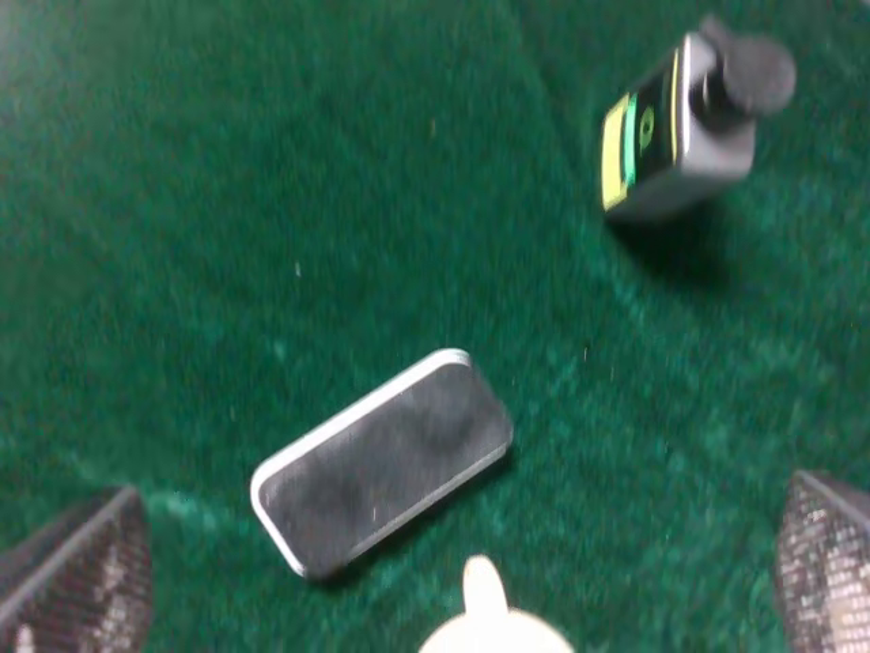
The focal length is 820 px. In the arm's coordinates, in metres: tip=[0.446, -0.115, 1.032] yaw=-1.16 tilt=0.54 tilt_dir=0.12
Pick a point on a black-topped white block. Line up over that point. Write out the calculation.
Black-topped white block: at (381, 463)
Where the gripper would land: (344, 466)
Error right in the image ~ 0.018 m
Error up in the image ~ 0.002 m
Image right, in the arm's axes = (cos(yaw), sin(yaw)) = (cos(-1.16), sin(-1.16)) = (0.399, -0.917)
Image up, in the arm's axes = (-sin(yaw), cos(yaw)) = (0.917, 0.399)
Move = error right * image right + error up * image up = 0.018 * (0.399, -0.917) + 0.002 * (0.917, 0.399) = (0.009, -0.016) m
Goal = tip + move = (0.446, -0.115) + (0.009, -0.016) = (0.455, -0.131) m
Length of the move = sqrt(0.009**2 + (-0.016)**2) = 0.018 m
Lined up to begin with (within 0.02 m)? 0.018 < 0.02, so yes
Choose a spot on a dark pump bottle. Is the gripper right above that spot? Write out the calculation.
Dark pump bottle: at (679, 128)
Where the gripper would land: (344, 466)
Error right in the image ~ 0.146 m
Error up in the image ~ 0.151 m
Image right, in the arm's axes = (cos(yaw), sin(yaw)) = (cos(-1.16), sin(-1.16)) = (0.399, -0.917)
Image up, in the arm's axes = (-sin(yaw), cos(yaw)) = (0.917, 0.399)
Move = error right * image right + error up * image up = 0.146 * (0.399, -0.917) + 0.151 * (0.917, 0.399) = (0.197, -0.074) m
Goal = tip + move = (0.446, -0.115) + (0.197, -0.074) = (0.643, -0.189) m
Length of the move = sqrt(0.197**2 + (-0.074)**2) = 0.210 m
Lined up (within 0.02 m)? 0.210 >= 0.02, so no
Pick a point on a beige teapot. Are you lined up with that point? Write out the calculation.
Beige teapot: at (481, 621)
Where the gripper would land: (344, 466)
Error right in the image ~ 0.063 m
Error up in the image ~ -0.070 m
Image right, in the arm's axes = (cos(yaw), sin(yaw)) = (cos(-1.16), sin(-1.16)) = (0.399, -0.917)
Image up, in the arm's axes = (-sin(yaw), cos(yaw)) = (0.917, 0.399)
Move = error right * image right + error up * image up = 0.063 * (0.399, -0.917) + (-0.070) * (0.917, 0.399) = (-0.039, -0.086) m
Goal = tip + move = (0.446, -0.115) + (-0.039, -0.086) = (0.407, -0.201) m
Length of the move = sqrt((-0.039)**2 + (-0.086)**2) = 0.094 m
Lined up (within 0.02 m)? 0.094 >= 0.02, so no
